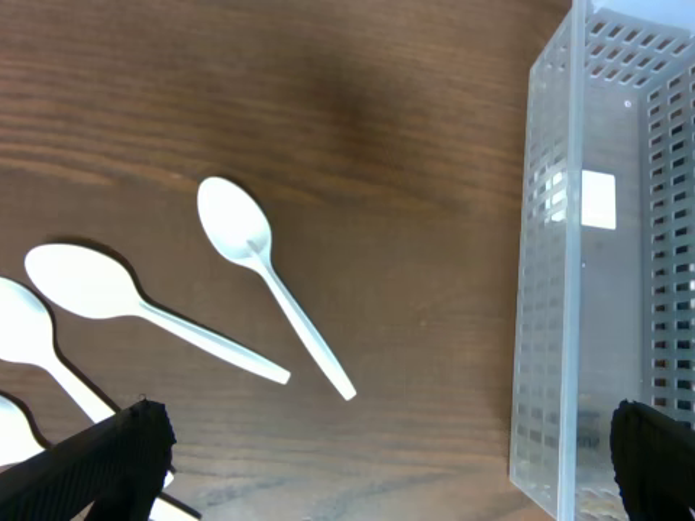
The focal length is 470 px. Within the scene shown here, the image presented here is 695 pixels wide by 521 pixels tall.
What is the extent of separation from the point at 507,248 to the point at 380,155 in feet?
0.384

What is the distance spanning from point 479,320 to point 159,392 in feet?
0.707

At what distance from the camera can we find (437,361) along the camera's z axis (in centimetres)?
32.1

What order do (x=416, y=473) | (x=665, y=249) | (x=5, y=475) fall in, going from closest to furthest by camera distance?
(x=5, y=475) < (x=416, y=473) < (x=665, y=249)

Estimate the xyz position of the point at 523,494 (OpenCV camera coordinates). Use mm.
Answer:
(120, 160, 310)

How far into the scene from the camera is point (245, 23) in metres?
0.351

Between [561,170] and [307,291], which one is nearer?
[561,170]

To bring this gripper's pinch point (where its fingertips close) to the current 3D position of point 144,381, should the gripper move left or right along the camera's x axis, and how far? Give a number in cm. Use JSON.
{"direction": "left", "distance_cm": 13.1}

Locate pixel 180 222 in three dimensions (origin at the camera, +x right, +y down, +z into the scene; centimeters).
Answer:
(-10.9, -2.5, 31.9)

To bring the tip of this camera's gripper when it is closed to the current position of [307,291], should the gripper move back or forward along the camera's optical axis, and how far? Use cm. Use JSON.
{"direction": "forward", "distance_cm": 22.5}

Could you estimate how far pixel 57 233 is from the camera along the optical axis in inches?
12.18

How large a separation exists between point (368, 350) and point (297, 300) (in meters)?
0.058

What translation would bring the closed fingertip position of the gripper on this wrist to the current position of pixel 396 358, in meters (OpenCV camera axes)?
(0.027, 0.033, 0.223)

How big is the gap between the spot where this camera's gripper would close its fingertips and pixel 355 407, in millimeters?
224

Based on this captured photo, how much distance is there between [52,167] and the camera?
0.317 m

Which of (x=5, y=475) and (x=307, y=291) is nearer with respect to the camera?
(x=5, y=475)

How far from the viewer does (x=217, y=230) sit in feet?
1.039

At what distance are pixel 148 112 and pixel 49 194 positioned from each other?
8.2cm

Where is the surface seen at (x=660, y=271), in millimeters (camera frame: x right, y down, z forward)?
(236, 8, 334)

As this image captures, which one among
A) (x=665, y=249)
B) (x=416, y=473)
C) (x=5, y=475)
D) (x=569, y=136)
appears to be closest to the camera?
(x=5, y=475)

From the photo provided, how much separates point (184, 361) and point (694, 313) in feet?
1.111

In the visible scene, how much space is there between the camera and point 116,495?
8.5 cm

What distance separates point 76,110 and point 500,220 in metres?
0.303

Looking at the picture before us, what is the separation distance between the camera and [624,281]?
13.65 inches

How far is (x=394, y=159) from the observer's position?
345mm

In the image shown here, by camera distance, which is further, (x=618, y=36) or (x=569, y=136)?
(x=618, y=36)

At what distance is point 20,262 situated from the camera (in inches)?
11.97
